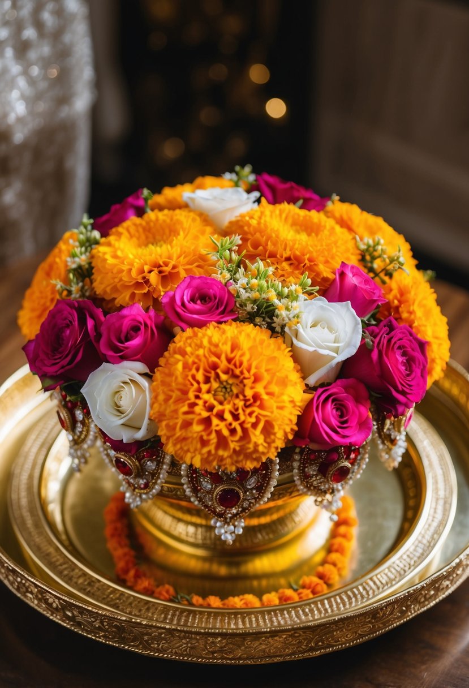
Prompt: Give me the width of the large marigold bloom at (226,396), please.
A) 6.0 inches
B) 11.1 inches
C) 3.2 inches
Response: C

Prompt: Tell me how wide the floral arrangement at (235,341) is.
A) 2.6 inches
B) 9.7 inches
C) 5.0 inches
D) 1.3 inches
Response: B

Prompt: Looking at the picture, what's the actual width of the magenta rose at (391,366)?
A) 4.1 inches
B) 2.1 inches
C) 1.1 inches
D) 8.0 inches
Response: B

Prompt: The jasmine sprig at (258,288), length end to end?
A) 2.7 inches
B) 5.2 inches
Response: A

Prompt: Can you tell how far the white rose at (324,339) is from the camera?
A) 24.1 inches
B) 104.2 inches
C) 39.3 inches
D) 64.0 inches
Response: A

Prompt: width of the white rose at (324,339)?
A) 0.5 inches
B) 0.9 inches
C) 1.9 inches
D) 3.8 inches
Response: C

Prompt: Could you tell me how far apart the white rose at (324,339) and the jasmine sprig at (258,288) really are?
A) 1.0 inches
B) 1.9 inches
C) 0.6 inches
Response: B

